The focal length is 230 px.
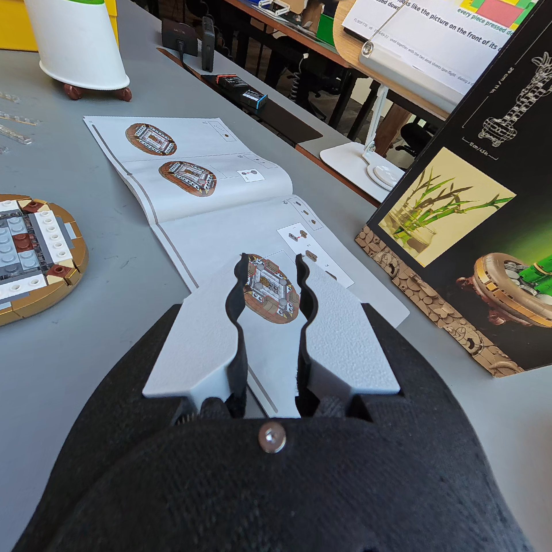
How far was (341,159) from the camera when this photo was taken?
1.329 feet

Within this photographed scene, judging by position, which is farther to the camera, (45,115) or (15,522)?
(45,115)

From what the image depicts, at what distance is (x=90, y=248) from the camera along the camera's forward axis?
177mm

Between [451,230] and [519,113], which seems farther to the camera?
[451,230]

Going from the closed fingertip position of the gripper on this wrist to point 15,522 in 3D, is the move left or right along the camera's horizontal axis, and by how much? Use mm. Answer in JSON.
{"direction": "left", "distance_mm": 107}

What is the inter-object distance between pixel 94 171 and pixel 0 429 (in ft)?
0.70

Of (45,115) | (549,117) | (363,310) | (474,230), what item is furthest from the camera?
(45,115)

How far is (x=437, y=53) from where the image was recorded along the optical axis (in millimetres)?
249

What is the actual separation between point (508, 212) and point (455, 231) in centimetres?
3.4

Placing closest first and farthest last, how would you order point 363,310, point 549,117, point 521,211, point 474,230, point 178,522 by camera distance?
point 178,522
point 363,310
point 549,117
point 521,211
point 474,230

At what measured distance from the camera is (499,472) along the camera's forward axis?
0.17m

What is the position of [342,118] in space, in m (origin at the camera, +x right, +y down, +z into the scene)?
(0.876, -2.089, 3.062)

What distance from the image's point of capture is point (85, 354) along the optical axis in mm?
137

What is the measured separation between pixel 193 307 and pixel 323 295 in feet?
0.17

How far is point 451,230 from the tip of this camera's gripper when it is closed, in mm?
164

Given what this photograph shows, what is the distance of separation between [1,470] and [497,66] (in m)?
0.36

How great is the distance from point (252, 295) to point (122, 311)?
0.09m

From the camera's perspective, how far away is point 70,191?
0.20 m

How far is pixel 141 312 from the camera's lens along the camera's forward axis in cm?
16.1

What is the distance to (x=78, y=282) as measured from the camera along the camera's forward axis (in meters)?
0.15

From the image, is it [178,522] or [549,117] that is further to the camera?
[549,117]

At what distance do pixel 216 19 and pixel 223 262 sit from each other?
2.50 meters

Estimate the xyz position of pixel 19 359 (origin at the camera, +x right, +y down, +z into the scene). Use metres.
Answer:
(-0.141, 0.046, 0.127)

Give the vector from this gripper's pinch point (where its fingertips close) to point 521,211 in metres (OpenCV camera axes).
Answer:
(0.178, -0.033, 0.013)

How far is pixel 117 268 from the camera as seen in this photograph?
0.17 meters

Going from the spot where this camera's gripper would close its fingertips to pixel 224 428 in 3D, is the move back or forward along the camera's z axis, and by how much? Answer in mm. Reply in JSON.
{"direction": "back", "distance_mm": 102}

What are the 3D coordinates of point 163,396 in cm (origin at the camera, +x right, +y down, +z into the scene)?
(-3.0, 3.2, 6.2)
